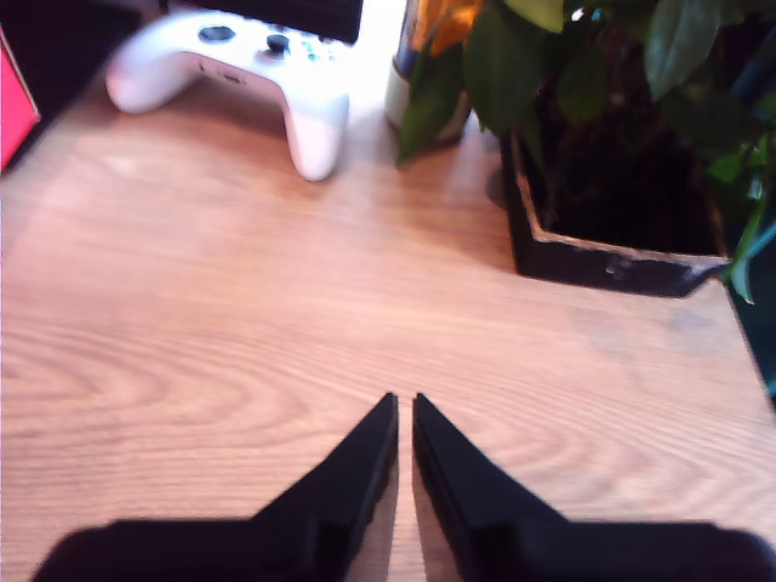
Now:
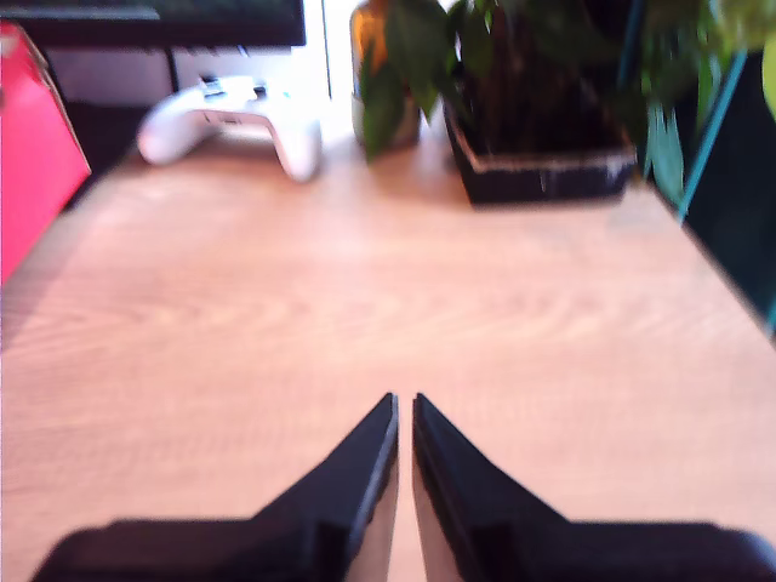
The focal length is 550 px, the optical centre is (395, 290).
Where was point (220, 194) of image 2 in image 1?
[208, 181]
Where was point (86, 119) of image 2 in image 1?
[43, 11]
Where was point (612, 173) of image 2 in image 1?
[694, 272]
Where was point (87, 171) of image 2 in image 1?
[36, 118]
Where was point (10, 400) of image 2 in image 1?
out of view
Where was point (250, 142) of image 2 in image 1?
[252, 99]
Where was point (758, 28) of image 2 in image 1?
out of view
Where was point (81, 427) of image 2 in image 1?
[5, 562]
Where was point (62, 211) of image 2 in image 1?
[1, 175]
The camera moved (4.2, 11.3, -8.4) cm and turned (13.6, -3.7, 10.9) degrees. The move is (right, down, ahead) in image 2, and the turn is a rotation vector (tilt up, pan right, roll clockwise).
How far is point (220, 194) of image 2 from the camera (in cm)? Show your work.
Match in image 1: (208, 181)
Lens distortion: small
Without the rotation = (208, 181) rotated by (-13.6, 3.7, -10.9) degrees = (244, 346)
Shift in y = 346 - 194 = 152 px
Pixels from centre = 346 - 290 = 56 px
Depth = (focal length * move down - pixels from centre * move ahead) / shift = (550 * 11.3 - 56 * (-8.4)) / 152 = (6215 - (-470.4)) / 152 = 6685.4 / 152 = 44.0 cm
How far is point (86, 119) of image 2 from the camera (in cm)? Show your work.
Match in image 1: (43, 11)
Lens distortion: small
Without the rotation = (43, 11) rotated by (-13.6, 3.7, -10.9) degrees = (84, 225)
Shift in y = 225 - 119 = 106 px
Pixels from centre = 225 - 290 = -65 px
Depth = (focal length * move down - pixels from centre * move ahead) / shift = (550 * 11.3 - (-65) * (-8.4)) / 106 = (6215 - 546) / 106 = 5669 / 106 = 53.5 cm
